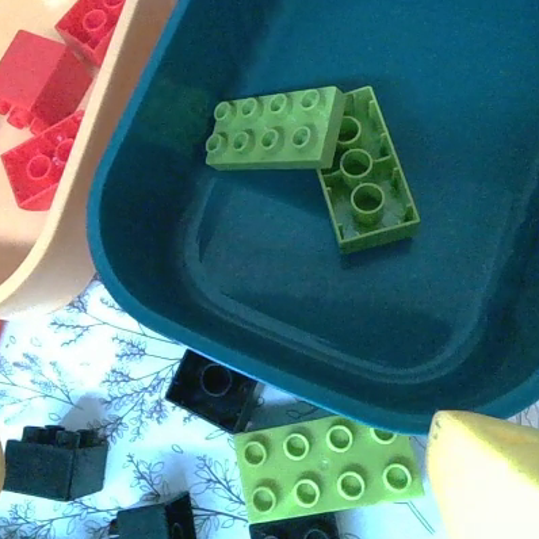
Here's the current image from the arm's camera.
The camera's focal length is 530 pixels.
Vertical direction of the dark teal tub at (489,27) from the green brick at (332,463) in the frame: up
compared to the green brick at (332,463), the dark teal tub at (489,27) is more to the right in this shot.
